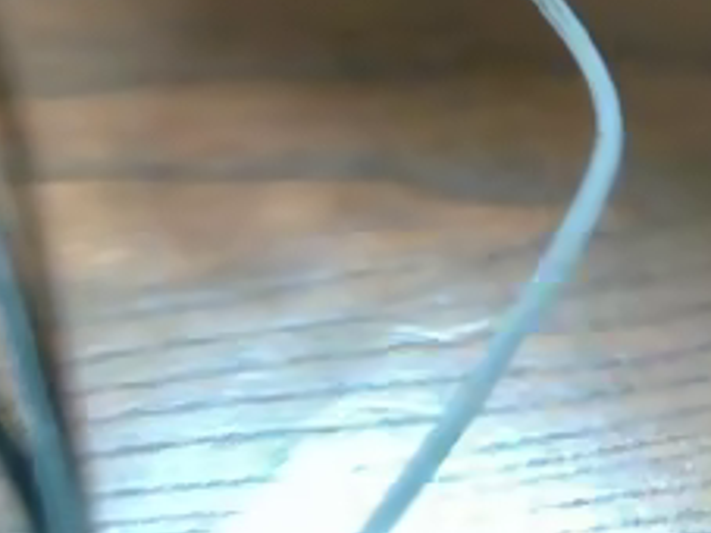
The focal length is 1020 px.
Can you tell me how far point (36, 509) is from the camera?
171 millimetres

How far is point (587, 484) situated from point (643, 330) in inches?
1.00

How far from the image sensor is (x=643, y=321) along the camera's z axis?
156mm

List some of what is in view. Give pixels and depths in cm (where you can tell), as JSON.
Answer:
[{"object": "raised arch", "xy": [571, 29], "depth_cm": 15.2}, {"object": "black strand", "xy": [14, 352]}]

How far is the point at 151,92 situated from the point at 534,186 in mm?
62

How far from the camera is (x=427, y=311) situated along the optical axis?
160mm

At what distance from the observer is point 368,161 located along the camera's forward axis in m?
0.158

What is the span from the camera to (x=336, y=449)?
0.164 m

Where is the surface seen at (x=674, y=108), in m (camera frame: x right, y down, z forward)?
(0.048, -0.024, 0.152)

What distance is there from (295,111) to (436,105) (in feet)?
0.072

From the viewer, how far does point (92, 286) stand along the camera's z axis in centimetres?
16.5

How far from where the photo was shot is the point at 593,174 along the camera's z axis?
0.154 metres

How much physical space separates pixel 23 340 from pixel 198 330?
3.0 cm

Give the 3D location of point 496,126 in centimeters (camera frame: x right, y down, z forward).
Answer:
(2.1, -2.1, 15.5)

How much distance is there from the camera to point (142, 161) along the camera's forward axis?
0.161 metres
